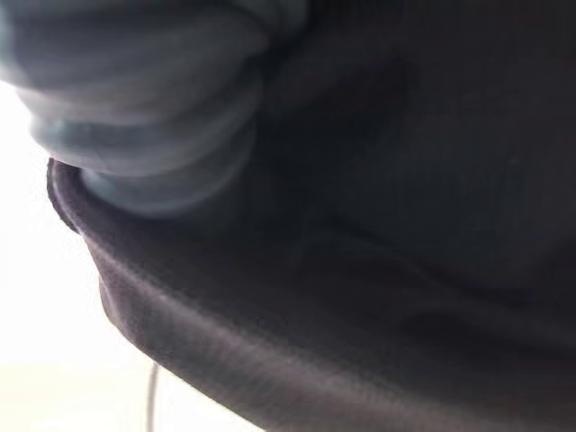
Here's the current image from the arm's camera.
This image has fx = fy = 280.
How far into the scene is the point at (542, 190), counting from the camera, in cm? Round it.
8 centimetres.
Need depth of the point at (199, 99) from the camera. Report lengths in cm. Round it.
6 centimetres.
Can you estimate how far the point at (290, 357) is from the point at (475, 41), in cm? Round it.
9 centimetres.
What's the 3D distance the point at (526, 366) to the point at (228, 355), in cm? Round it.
7 centimetres.
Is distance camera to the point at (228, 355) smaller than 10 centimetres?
Yes.
